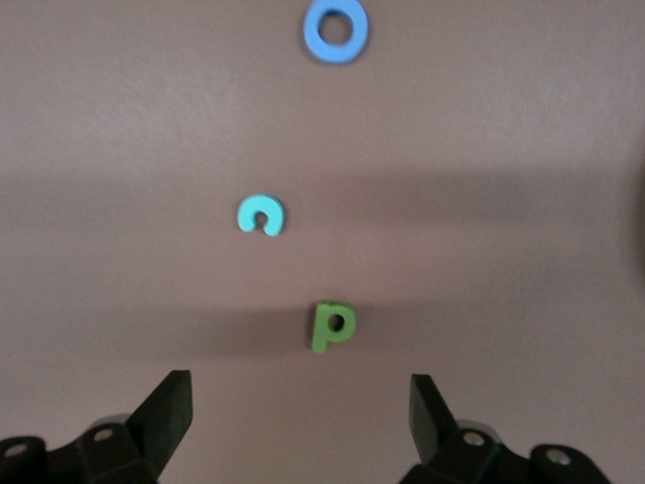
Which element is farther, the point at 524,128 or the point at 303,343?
the point at 303,343

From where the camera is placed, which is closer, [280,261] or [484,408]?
[280,261]

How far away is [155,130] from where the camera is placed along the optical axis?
216 mm

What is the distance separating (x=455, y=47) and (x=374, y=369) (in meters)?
0.20

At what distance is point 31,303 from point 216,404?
0.13m

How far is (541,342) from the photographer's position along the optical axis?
9.80 inches

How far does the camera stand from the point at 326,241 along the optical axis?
9.13 inches

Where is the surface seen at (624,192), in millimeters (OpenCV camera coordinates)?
(176, -32, 228)

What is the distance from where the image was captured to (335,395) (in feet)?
0.84

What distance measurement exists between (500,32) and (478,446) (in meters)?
0.20

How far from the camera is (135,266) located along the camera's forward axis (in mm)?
234

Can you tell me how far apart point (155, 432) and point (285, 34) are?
0.634 feet

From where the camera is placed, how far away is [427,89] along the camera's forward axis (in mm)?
214

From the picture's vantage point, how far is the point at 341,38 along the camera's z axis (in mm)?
207

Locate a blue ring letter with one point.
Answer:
[335,28]

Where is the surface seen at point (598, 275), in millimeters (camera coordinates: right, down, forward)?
(168, 18, 239)

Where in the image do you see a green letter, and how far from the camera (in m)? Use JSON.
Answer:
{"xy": [332, 325], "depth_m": 0.243}

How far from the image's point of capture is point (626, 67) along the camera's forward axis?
8.36 inches

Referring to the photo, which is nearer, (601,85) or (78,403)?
(601,85)
